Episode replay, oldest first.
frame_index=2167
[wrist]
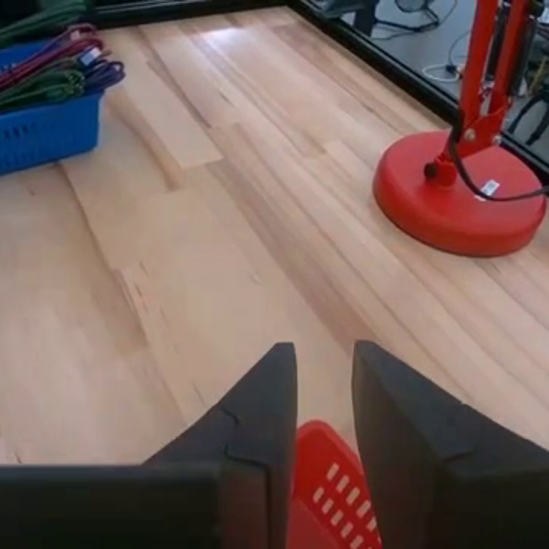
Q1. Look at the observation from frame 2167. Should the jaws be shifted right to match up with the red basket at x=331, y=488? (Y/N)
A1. Y

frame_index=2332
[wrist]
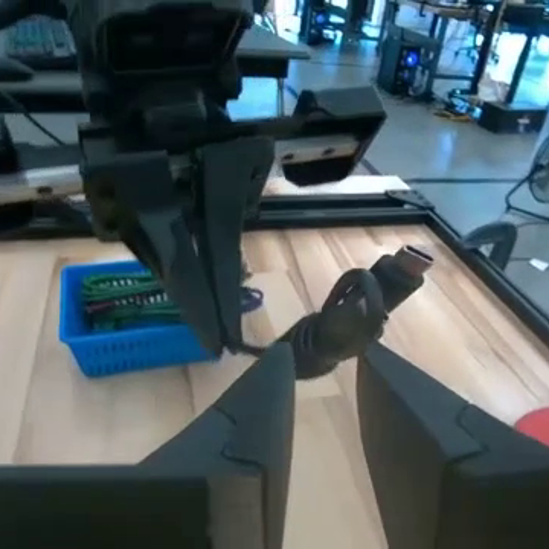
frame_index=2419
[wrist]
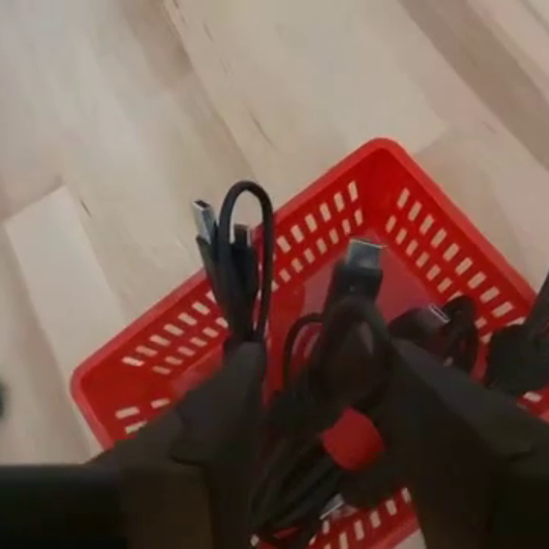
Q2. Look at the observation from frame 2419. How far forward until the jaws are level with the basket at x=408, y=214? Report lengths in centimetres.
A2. 9.9

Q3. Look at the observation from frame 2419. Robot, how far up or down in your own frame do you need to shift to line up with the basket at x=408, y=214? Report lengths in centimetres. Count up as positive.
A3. +0.9

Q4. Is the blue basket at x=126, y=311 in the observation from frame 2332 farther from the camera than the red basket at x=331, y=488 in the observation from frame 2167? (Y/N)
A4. Y

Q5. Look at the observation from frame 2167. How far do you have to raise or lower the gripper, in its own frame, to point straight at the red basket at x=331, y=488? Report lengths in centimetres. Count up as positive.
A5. -12.1

